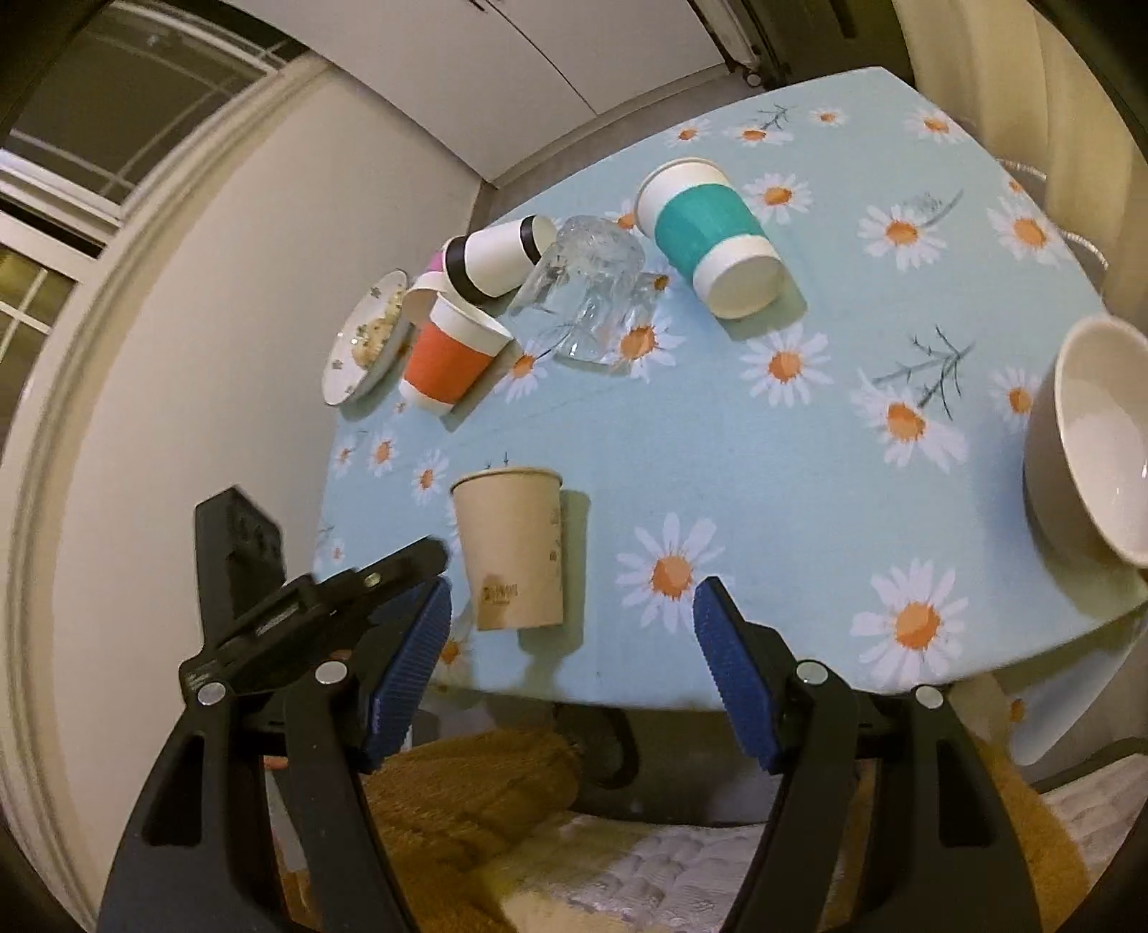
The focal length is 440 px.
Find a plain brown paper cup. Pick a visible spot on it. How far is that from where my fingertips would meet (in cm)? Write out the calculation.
Where the fingertips would meet: pixel (572, 598), depth ≈ 12.9 cm
Plain brown paper cup: pixel (508, 509), depth ≈ 23.9 cm
Forward = object depth - fingertip depth = 23.9 - 12.9 = 11.0 cm
Right of the fingertips ≈ -3.4 cm
Down from the fingertips ≈ -1.8 cm
Total distance = √(forward² + right² + down²) = √(11.0² + (-3.4)² + (-1.8)²) = 11.7 cm
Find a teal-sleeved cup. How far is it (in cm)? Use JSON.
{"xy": [687, 205], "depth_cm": 21.6}
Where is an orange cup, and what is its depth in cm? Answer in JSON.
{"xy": [460, 338], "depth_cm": 33.4}
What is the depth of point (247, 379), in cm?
68.2
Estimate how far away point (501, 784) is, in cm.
39.0
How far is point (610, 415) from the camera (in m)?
0.290
